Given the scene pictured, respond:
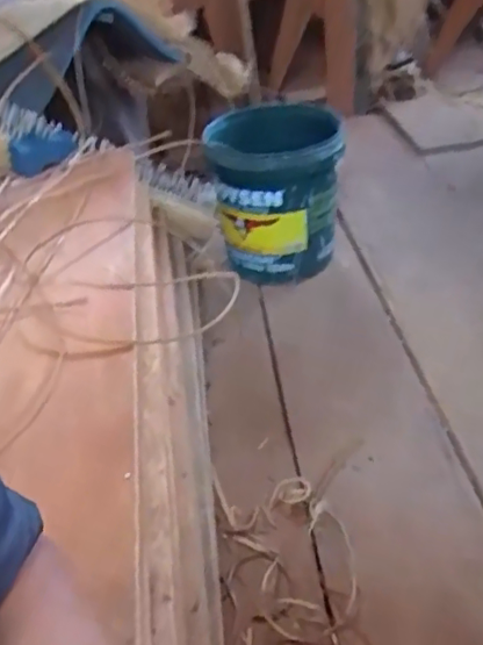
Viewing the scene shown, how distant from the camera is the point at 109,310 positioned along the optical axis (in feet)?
3.000

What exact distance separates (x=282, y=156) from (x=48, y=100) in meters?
0.495

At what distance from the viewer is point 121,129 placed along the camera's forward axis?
1.704m

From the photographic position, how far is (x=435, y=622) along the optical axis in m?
0.849

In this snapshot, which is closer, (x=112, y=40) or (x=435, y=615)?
(x=435, y=615)

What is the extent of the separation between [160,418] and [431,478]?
0.465 meters

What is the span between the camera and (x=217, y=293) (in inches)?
55.00

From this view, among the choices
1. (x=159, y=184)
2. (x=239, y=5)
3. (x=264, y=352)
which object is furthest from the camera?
(x=239, y=5)

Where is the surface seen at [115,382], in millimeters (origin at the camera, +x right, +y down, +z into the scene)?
(-157, 75, 799)

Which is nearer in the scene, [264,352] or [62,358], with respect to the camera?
[62,358]

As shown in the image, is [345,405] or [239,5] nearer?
[345,405]

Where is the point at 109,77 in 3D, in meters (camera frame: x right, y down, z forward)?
(-0.325, -0.601, 1.629)

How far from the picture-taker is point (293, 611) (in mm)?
856

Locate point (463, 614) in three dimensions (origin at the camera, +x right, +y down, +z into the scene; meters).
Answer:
(0.301, 0.394, 0.851)

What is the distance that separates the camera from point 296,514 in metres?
1.007

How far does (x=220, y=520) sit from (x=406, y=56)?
6.217 feet

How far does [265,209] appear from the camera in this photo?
1418mm

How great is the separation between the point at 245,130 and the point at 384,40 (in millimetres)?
1192

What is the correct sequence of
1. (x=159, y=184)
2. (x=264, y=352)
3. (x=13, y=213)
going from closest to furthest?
(x=13, y=213) → (x=264, y=352) → (x=159, y=184)

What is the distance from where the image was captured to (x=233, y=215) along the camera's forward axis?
1.463 m

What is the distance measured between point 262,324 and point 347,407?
0.334m

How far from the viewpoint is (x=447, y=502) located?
3.229ft

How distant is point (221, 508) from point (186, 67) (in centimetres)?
119.3
